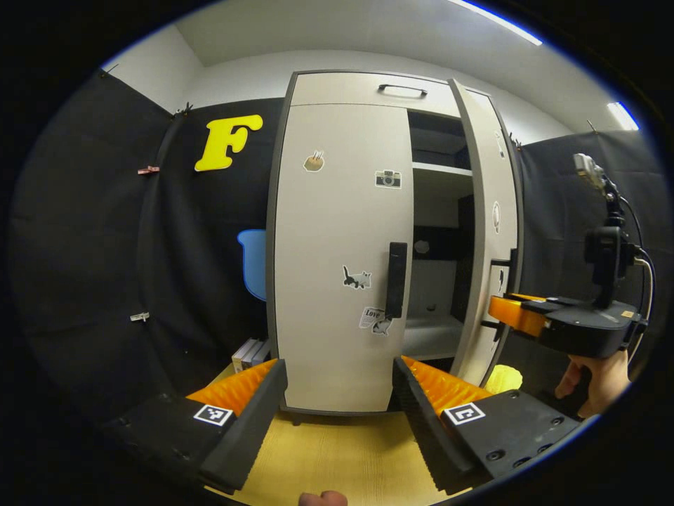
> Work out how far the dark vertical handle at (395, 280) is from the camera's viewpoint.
36.5 cm
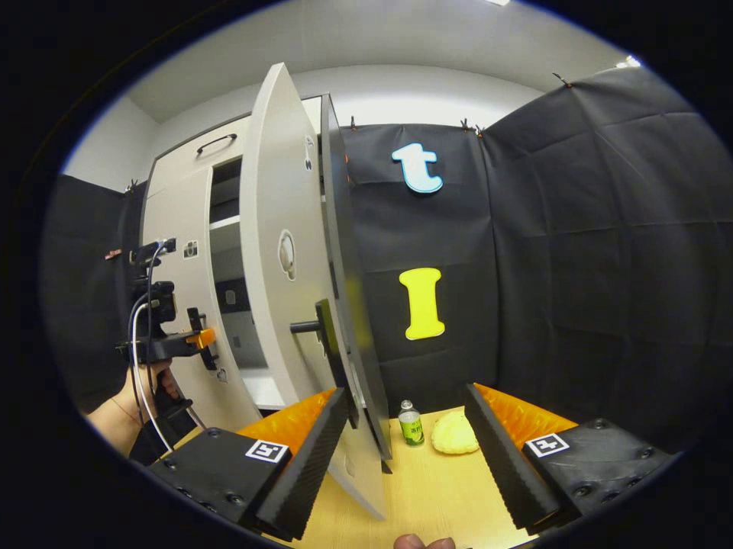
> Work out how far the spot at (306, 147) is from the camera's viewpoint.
34.3 cm
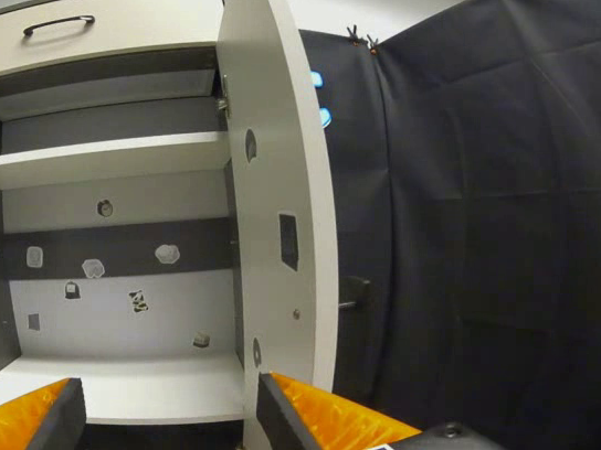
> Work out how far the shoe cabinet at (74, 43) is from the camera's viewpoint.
37.3 cm
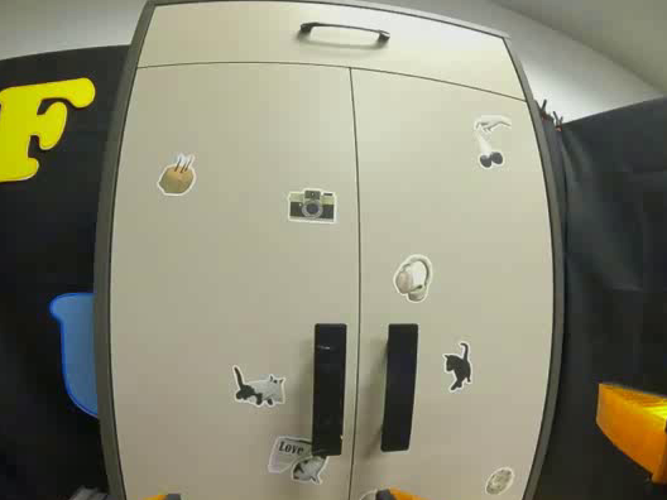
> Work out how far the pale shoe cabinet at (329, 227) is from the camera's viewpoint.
41.2 cm
